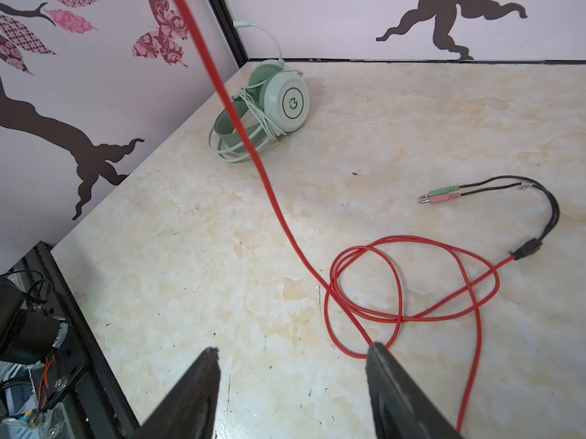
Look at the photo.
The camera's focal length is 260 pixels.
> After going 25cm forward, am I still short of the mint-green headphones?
Yep.
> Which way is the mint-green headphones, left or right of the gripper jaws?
Left.
